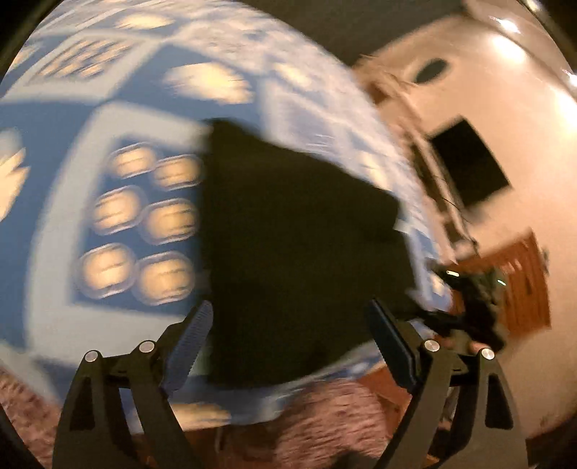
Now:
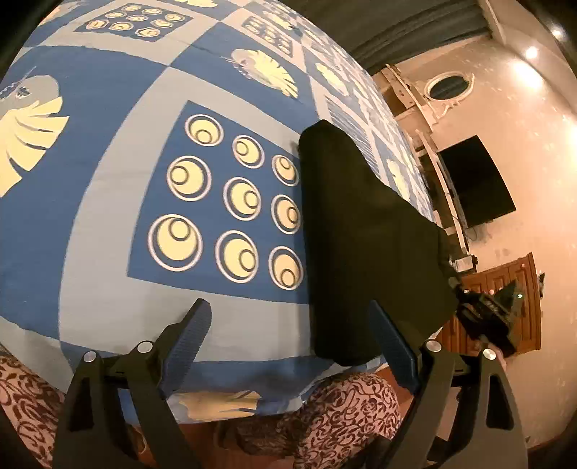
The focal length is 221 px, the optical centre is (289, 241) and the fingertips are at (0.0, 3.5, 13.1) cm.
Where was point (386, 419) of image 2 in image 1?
[361, 431]
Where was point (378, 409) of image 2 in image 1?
[349, 421]
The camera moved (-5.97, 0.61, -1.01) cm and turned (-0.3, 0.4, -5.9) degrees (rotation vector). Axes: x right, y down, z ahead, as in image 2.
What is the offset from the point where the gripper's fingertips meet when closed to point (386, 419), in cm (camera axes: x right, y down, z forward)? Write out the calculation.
In image 1: (361, 431)
Lens distortion: too large to triangulate
Depth ≈ 18.9 cm
Right of the camera ≈ 12.2 cm
Down from the camera ≈ 22.4 cm
Offset = (right, down, depth) - fingertips = (12.2, 22.4, 18.9) - (0.0, 3.5, 13.1) = (12.2, 18.9, 5.8) cm
Between the fingers? no
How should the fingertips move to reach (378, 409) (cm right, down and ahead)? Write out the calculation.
In image 1: (349, 421)
Lens distortion: too large to triangulate
Depth ≈ 19.8 cm
Right of the camera ≈ 11.0 cm
Down from the camera ≈ 20.9 cm
Offset = (right, down, depth) - fingertips = (11.0, 20.9, 19.8) - (0.0, 3.5, 13.1) = (11.0, 17.4, 6.7) cm
Between the fingers? no
